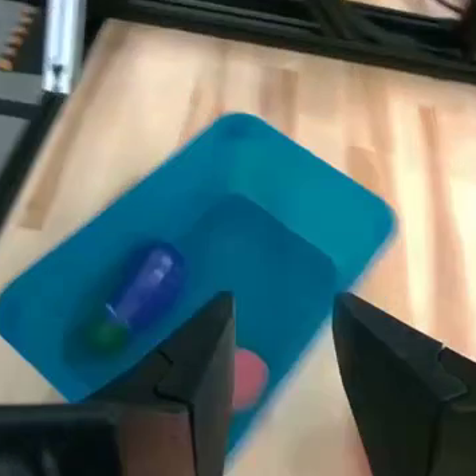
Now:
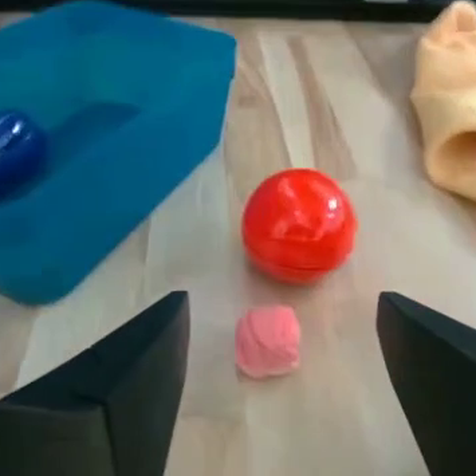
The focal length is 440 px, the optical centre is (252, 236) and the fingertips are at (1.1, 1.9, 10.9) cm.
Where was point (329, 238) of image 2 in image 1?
out of view
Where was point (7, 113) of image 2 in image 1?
[154, 247]
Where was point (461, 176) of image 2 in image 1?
out of view
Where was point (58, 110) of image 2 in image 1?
[192, 214]
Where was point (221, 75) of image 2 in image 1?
[375, 241]
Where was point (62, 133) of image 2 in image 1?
[193, 242]
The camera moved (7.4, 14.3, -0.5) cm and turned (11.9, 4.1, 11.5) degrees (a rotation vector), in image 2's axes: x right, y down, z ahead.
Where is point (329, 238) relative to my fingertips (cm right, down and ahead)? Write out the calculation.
In image 1: out of view, so can't triangulate
Depth: about 19.3 cm
Right of the camera = (x - centre x) * depth / focal length = (329 - 252) * 19.3 / 440 = 3.4 cm
Down from the camera = (y - centre y) * depth / focal length = (238 - 236) * 19.3 / 440 = 0.1 cm
Offset = (right, down, depth) - fingertips = (3.4, 0.1, 19.3) - (1.1, 1.9, 10.9) = (2.3, -1.8, 8.4) cm
Is that point where the fingertips would close? no
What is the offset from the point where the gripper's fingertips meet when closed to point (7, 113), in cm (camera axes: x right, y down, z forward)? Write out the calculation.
In image 1: (154, 247)
Lens distortion: small
With the camera's turn undone = (154, 247) rotated by (-11.9, -4.1, -11.5) degrees = (131, 365)
Disparity in y = 365 - 113 = 252 px
Pixels from centre = 365 - 236 = 129 px
Depth = (focal length * move down - pixels from centre * move ahead) / disparity = (440 * 14.3 - 129 * (-0.5)) / 252 = (6292 - (-64.5)) / 252 = 6356.5 / 252 = 25.2 cm
Right of the camera: about -14.2 cm
Down from the camera: about -7.1 cm
Offset = (right, down, depth) - fingertips = (-14.2, -7.1, 25.2) - (1.1, 1.9, 10.9) = (-15.3, -9.0, 14.3) cm
Is that point where the fingertips would close? no
